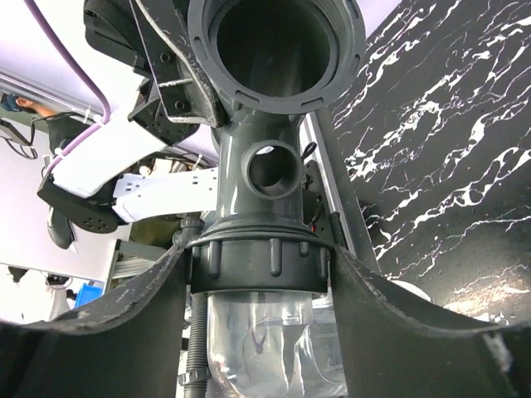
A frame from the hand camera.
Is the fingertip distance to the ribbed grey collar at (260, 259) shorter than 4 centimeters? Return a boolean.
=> true
